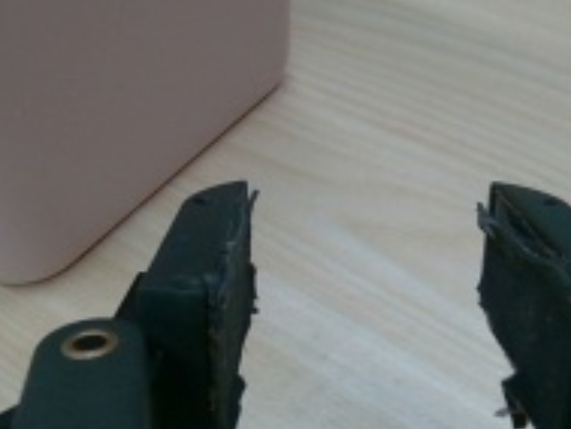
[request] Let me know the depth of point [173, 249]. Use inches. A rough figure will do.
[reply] Approximately 3 inches
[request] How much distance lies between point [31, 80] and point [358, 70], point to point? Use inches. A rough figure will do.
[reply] Approximately 6 inches
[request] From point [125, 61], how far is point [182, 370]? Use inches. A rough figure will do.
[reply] Approximately 5 inches
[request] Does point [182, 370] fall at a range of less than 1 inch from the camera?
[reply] No
